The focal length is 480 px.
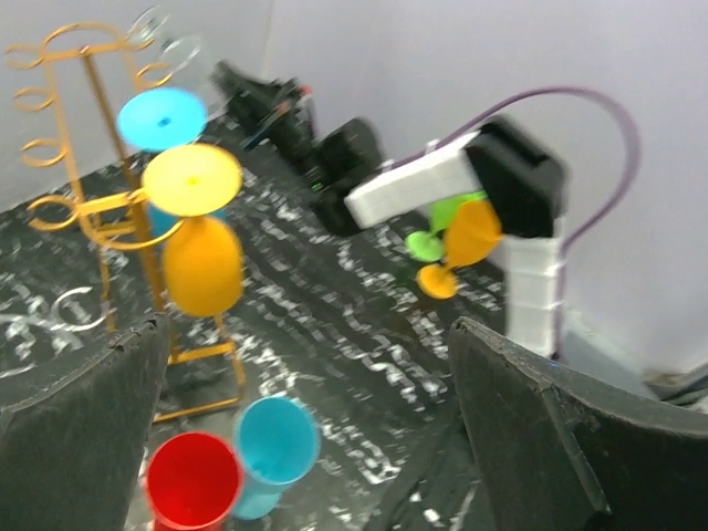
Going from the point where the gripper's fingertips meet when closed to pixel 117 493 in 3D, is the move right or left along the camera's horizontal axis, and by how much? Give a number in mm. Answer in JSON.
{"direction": "left", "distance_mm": 41}

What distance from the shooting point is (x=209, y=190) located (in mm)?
376

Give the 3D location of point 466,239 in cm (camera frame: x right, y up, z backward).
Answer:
(18.0, 4.2, -79.3)

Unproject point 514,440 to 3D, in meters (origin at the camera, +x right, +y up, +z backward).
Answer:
(0.034, -0.038, -0.105)

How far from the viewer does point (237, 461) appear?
0.429m

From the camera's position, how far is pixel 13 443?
0.227 ft

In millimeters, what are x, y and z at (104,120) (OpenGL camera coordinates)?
(-419, 245, -769)

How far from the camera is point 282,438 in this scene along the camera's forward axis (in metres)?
0.498

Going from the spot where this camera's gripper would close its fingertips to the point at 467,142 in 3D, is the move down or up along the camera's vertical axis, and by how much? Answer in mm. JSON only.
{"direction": "up", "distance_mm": 151}

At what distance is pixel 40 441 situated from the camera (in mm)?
76

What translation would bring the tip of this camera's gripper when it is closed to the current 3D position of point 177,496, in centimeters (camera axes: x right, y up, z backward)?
(-15.7, -20.6, -30.1)

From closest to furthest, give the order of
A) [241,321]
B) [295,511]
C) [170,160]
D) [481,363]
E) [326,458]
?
[481,363] → [170,160] → [295,511] → [326,458] → [241,321]

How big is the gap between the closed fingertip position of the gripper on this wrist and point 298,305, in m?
0.625

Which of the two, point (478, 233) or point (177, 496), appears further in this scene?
point (478, 233)

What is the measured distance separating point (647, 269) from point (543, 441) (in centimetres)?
86.9

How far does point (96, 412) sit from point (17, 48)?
2.250ft

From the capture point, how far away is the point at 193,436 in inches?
16.99

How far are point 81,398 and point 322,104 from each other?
3.279 feet

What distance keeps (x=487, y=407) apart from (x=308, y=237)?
0.764m

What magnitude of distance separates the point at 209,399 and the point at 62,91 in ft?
1.648

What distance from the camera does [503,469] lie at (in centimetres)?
11.2

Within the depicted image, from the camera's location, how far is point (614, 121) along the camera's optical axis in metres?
0.746

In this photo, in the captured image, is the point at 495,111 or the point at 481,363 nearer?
the point at 481,363

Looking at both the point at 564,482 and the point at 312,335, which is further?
the point at 312,335

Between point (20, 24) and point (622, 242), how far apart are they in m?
0.949

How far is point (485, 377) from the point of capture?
12.3 cm

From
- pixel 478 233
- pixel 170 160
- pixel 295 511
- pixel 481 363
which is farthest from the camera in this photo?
pixel 478 233
